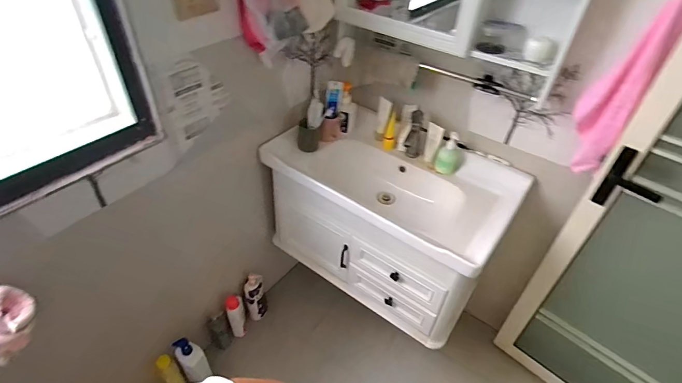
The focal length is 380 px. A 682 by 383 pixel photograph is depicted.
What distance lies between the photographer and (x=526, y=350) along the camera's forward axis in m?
1.555

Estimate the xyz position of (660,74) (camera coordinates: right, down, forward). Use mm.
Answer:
(715, -261, 845)

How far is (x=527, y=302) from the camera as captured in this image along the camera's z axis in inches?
55.13

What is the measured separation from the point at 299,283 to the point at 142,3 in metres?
1.282

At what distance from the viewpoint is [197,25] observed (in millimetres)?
928

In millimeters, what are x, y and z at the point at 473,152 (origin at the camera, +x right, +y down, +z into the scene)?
(452, -132, 1289)

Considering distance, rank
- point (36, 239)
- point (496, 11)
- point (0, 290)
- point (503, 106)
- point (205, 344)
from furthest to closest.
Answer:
point (205, 344) > point (503, 106) > point (496, 11) > point (36, 239) > point (0, 290)

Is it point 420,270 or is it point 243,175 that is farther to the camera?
point 243,175

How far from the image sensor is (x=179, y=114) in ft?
3.217

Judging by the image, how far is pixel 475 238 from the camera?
110.3 centimetres

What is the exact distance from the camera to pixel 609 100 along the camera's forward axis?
947mm

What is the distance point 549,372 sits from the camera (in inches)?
59.76

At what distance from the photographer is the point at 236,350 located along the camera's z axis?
1.629 meters

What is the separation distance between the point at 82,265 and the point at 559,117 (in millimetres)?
1471

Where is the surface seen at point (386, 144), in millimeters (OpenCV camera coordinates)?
(168, -173, 1396)

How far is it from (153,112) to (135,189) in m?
0.214

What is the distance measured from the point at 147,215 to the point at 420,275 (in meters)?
0.851

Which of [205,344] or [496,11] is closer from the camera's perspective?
[496,11]

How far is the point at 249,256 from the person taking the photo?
1.585 m

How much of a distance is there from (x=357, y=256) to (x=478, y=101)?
0.648 m

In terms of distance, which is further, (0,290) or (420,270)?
(420,270)

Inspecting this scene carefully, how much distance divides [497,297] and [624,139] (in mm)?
873

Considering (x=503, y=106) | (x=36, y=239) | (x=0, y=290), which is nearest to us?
(x=0, y=290)
